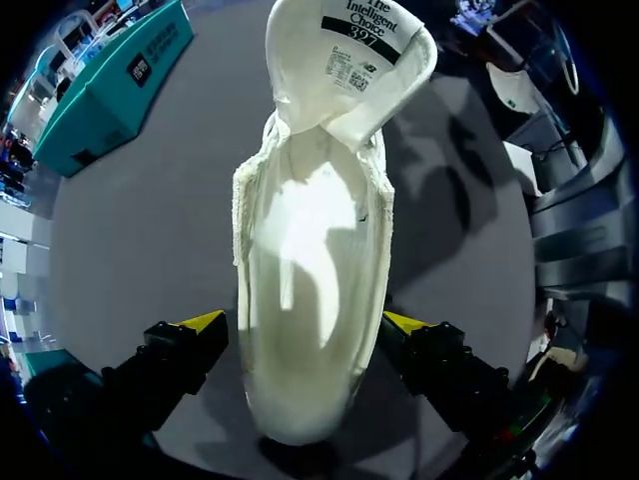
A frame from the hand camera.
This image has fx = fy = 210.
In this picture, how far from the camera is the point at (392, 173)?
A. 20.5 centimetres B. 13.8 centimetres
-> A
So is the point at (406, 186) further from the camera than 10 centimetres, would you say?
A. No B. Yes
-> B
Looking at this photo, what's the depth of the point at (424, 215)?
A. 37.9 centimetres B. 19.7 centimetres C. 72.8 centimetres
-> B
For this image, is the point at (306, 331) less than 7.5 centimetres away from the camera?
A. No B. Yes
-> A
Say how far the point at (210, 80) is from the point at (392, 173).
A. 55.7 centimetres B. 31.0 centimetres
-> B
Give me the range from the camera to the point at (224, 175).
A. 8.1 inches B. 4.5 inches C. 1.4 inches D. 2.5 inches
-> A
